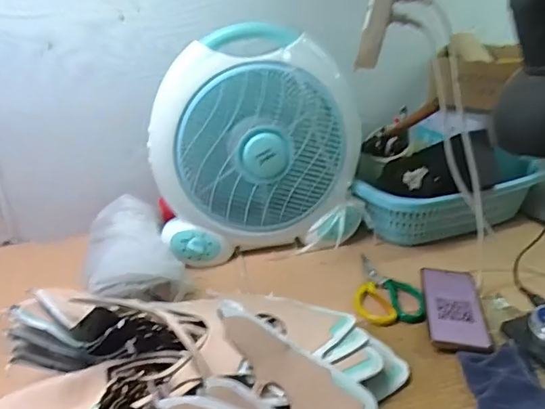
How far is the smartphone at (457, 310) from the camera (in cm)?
69.6
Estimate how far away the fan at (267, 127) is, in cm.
83.8
